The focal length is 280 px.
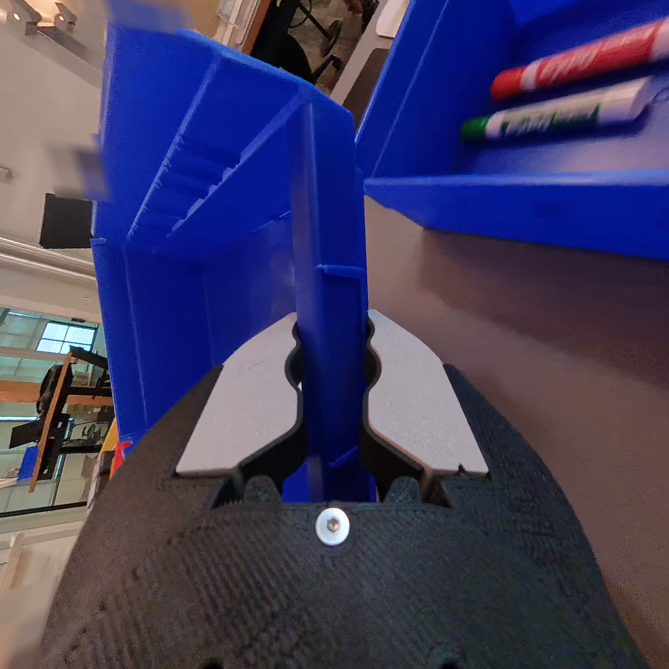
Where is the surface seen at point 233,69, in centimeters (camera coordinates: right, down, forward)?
(-3.3, -8.5, 9.0)

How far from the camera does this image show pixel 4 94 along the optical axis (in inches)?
115.89

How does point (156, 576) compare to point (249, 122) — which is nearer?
point (156, 576)

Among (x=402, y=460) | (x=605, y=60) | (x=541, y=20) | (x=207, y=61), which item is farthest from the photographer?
(x=541, y=20)

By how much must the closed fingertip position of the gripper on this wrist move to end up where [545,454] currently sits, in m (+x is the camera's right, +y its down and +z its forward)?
(0.133, 0.084, 0.032)

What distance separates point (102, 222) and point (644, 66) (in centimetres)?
39.5

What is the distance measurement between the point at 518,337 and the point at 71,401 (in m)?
3.64

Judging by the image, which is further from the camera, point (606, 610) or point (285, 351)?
point (285, 351)

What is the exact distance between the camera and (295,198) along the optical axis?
0.353 ft

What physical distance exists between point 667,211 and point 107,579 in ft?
0.62

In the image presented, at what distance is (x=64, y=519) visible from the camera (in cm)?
371.5

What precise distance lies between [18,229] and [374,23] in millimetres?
5265

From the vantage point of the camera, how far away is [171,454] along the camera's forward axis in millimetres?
66

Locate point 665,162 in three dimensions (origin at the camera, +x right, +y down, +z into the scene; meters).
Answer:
(0.192, -0.099, 0.163)

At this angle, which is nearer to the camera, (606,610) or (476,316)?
(606,610)

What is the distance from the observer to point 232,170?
147mm

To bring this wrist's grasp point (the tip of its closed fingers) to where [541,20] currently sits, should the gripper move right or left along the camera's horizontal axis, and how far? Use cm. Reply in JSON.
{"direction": "right", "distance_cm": 17.4}

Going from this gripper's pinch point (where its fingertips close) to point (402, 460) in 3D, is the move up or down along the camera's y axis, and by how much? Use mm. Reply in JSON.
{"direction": "down", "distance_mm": 38}

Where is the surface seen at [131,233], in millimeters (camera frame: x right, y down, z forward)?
(-180, -90, 249)

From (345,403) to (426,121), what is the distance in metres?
0.25

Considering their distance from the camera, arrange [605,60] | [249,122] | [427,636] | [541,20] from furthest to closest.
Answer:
1. [541,20]
2. [605,60]
3. [249,122]
4. [427,636]

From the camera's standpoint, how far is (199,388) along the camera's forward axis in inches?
3.30

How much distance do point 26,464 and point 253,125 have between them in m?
3.91

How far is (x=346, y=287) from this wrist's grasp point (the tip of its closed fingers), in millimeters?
34

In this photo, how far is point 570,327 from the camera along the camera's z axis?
0.18 m

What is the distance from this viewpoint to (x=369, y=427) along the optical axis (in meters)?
0.07

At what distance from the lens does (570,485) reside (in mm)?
165
